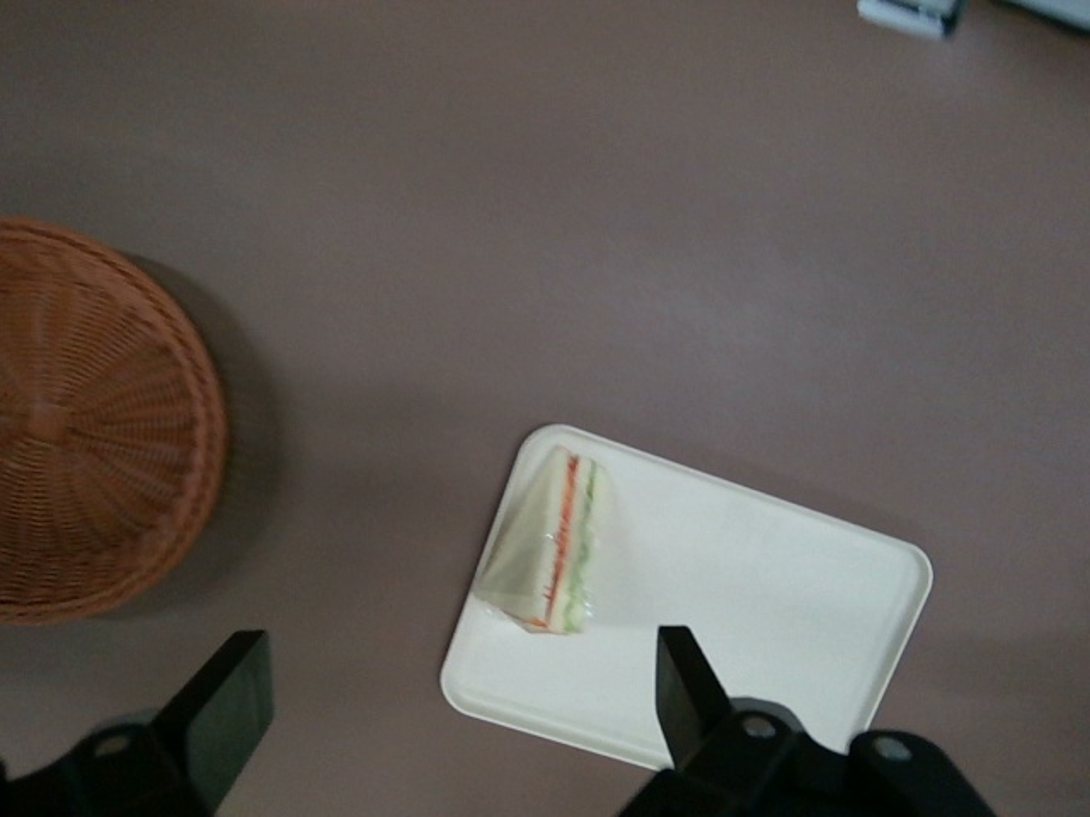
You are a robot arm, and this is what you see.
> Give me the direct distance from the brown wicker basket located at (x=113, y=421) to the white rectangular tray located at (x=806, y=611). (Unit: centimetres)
59.5
